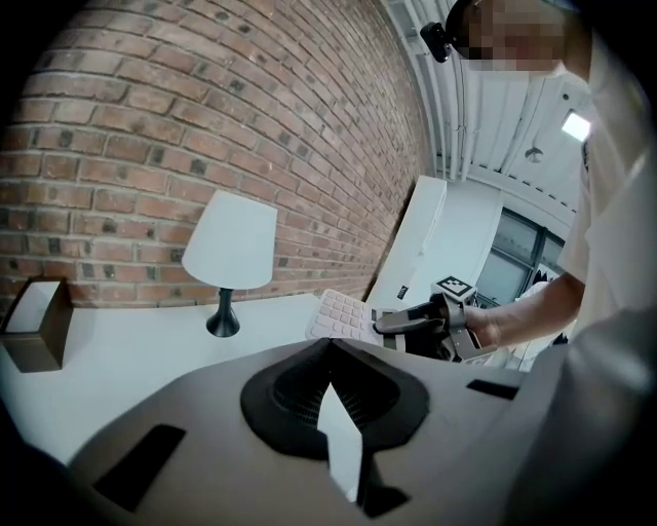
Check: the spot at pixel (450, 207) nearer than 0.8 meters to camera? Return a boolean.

false

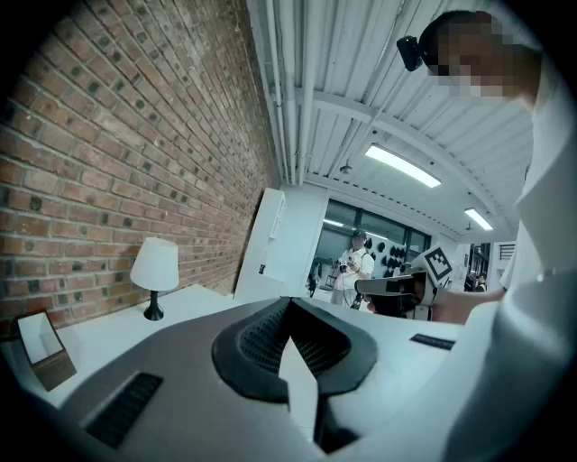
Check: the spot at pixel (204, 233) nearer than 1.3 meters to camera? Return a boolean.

true

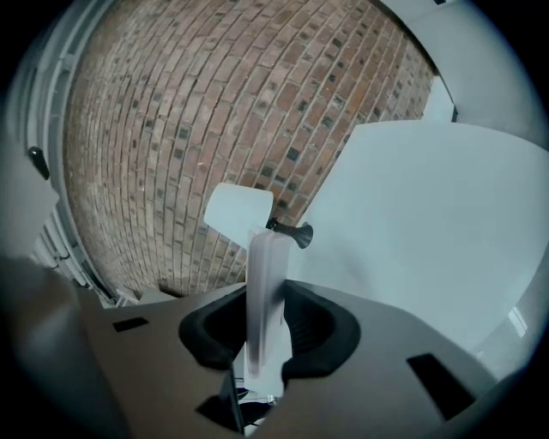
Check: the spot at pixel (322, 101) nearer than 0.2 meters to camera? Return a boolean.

false

